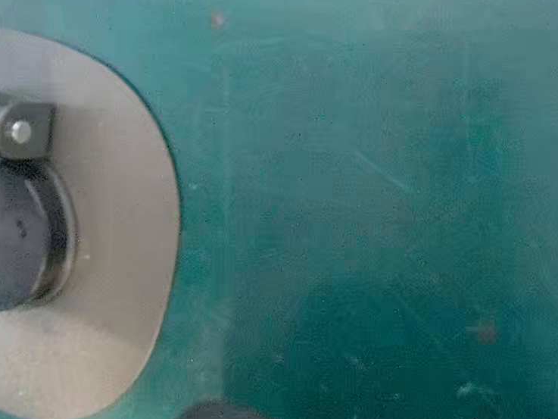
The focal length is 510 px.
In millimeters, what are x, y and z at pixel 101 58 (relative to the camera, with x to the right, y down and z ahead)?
(-37, -31, 118)

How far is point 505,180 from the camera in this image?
8.9 centimetres

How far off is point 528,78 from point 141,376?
101 millimetres

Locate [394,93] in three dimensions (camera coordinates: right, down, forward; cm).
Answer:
(2.3, -2.1, 9.5)

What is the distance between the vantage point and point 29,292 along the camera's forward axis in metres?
0.124

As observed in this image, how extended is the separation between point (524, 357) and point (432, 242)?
2.6cm

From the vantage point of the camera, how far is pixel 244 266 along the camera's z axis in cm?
11.0

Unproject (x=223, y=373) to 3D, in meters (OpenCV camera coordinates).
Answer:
(-0.011, 0.033, 0.115)

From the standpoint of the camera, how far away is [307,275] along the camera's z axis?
0.345 feet

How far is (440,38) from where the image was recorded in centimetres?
9.0

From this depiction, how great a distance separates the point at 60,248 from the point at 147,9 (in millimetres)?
53

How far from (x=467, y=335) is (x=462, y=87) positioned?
0.044m

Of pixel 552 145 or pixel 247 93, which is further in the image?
pixel 247 93

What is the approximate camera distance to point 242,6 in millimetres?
104

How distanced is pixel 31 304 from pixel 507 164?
109 mm

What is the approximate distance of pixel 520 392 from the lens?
9.2 centimetres

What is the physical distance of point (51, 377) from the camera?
13.2 centimetres

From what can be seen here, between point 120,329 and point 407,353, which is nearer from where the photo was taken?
point 407,353

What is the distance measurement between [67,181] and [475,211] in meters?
0.089

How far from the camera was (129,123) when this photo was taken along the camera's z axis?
11.6 centimetres

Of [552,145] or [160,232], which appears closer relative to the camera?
[552,145]
